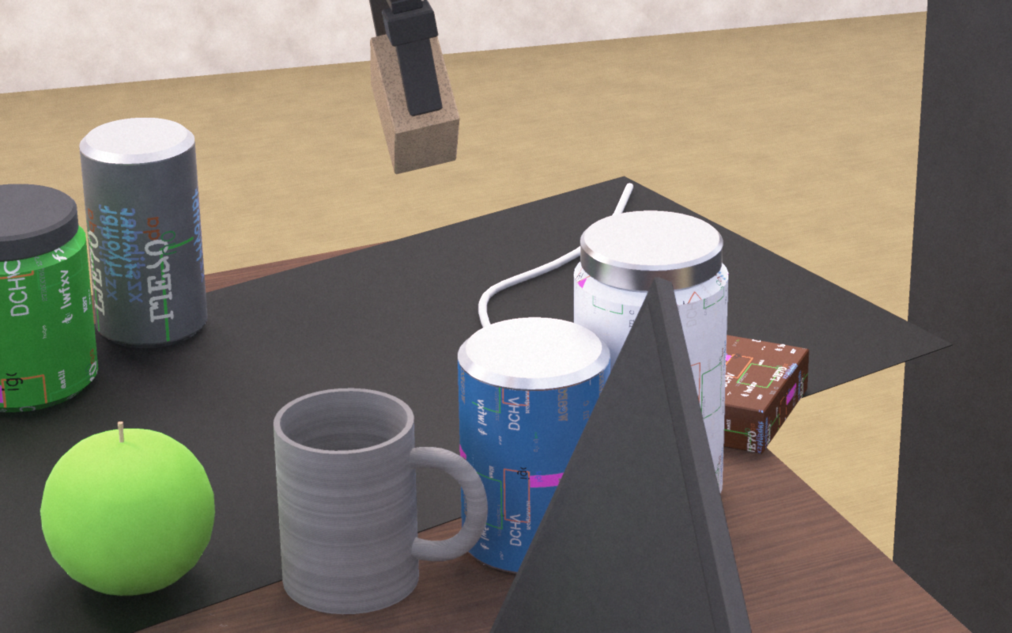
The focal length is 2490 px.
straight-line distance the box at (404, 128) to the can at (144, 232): 25 cm.
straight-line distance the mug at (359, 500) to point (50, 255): 29 cm.
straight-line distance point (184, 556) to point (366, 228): 246 cm.
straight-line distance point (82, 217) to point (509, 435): 259 cm.
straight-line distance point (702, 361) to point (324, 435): 19 cm.
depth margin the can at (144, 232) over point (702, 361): 19 cm.
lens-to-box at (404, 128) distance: 123 cm.
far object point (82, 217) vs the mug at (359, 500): Point (82, 217).
